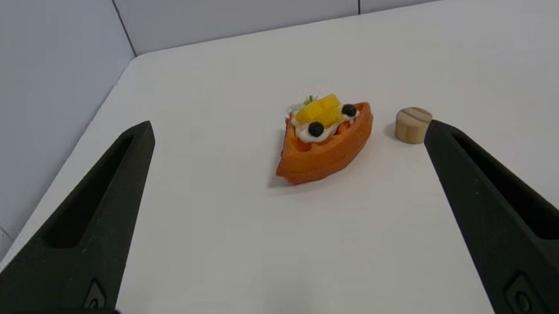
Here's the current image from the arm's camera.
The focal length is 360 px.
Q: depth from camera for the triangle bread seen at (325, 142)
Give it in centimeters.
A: 31.0 centimeters
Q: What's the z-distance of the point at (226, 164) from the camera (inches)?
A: 14.2 inches
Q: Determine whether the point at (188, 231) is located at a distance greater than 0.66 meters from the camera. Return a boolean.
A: False
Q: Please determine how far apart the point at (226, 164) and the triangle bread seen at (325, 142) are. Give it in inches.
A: 4.2 inches
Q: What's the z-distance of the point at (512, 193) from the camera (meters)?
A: 0.090 meters
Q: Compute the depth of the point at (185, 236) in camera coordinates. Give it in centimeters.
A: 29.7 centimeters
